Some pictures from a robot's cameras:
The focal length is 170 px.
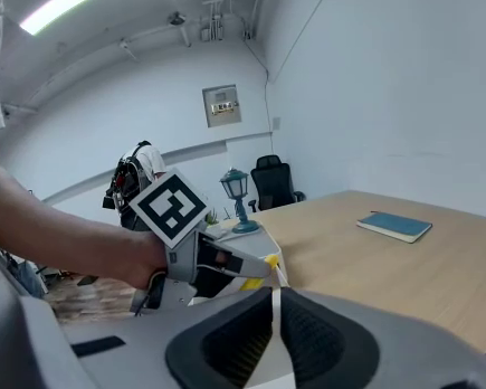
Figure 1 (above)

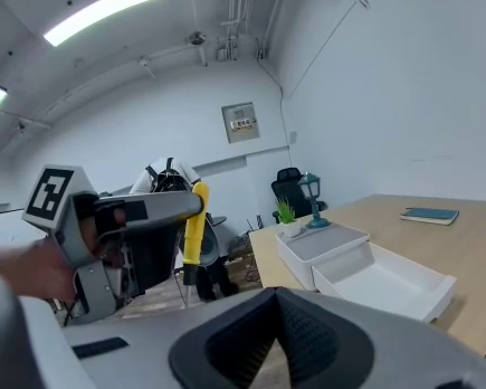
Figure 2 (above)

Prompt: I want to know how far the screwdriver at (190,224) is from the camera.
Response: roughly 0.6 feet

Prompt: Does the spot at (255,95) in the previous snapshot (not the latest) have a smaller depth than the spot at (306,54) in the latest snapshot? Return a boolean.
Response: false

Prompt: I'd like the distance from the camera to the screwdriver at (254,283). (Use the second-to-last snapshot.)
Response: roughly 0.7 feet

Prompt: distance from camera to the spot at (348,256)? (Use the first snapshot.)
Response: roughly 1.2 feet

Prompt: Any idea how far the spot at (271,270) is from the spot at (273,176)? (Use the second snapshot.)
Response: roughly 6.9 feet

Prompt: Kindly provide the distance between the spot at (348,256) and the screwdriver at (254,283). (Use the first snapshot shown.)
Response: roughly 0.9 feet

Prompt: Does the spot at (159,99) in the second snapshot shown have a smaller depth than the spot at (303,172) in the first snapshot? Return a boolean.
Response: false

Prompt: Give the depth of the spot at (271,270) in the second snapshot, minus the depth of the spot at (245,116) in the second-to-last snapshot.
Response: -6.0 feet

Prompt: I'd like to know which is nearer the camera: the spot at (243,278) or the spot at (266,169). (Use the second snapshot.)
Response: the spot at (243,278)

